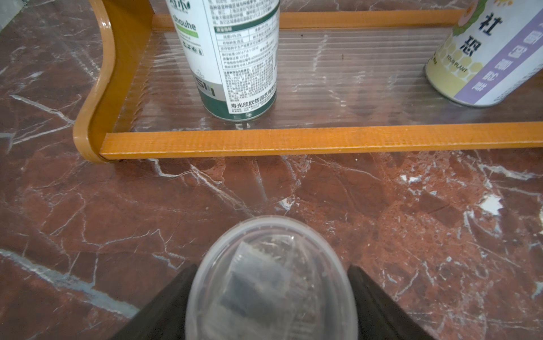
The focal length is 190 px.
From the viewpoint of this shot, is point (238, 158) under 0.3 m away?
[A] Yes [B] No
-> A
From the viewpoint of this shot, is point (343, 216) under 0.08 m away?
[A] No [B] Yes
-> A
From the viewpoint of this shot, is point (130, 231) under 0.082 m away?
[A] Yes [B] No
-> B
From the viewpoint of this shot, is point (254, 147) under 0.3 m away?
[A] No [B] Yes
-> B
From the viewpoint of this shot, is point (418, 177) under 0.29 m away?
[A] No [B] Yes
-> B
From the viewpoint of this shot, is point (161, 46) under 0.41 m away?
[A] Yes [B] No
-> A
